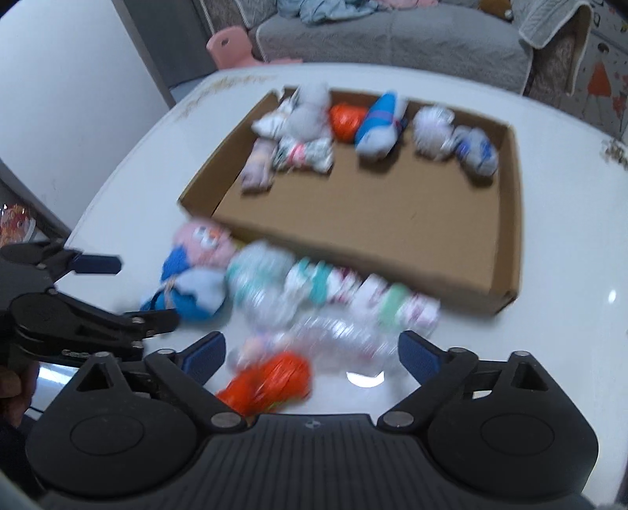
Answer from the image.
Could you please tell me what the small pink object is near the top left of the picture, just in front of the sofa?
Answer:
It appears to be a small pink chair.
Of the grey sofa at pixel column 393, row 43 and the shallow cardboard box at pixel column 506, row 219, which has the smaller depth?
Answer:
The shallow cardboard box is nearer the lens.
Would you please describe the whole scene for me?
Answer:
A white table holds an open, shallow cardboard box with several small bundles inside it, and more colourful bundles lie on the table in front of it. Black gripper fingers with blue inner pads reach in from the bottom of the picture, and another black gripper is at the left. A grey sofa with some cloths on it stands in the background.
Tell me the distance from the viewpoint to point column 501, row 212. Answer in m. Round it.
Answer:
0.25 m from the camera.
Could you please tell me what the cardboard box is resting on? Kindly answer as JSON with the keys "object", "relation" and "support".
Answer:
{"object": "cardboard box", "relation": "on", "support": "white table"}
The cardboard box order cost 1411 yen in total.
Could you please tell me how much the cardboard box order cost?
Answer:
The cardboard box order cost 1411 yen.
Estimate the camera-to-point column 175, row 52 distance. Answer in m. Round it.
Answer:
The depth is 1.59 m.
